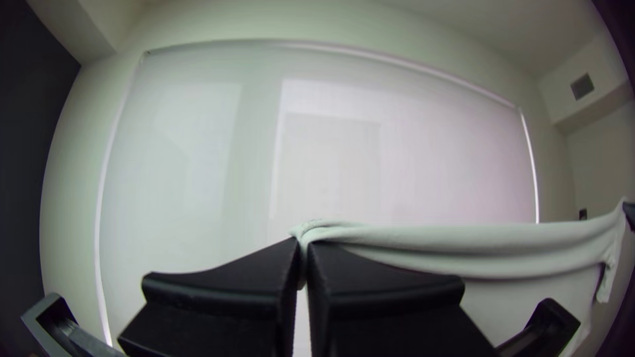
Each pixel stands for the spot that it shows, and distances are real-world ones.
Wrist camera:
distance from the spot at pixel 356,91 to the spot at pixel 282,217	45.0 centimetres
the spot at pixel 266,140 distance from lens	62.9 centimetres
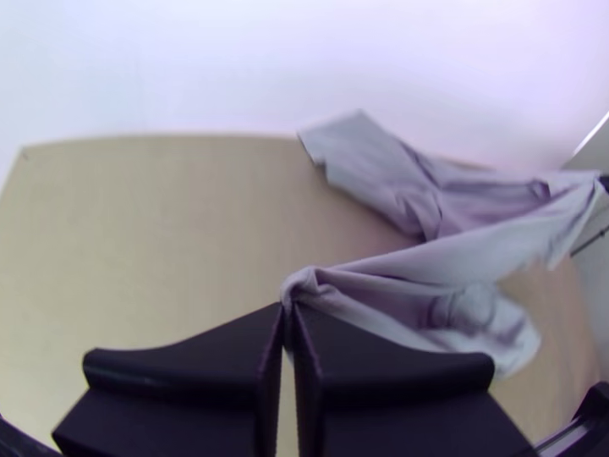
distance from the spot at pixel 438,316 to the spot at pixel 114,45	51.5 centimetres
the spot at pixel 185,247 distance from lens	29.7 centimetres
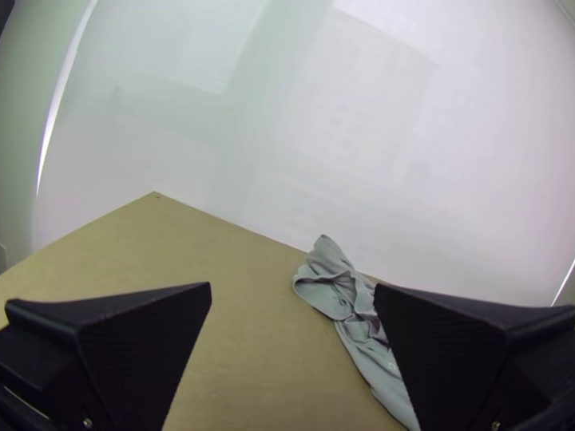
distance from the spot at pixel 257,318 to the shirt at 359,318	13.5 centimetres
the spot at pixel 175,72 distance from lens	48.6 centimetres
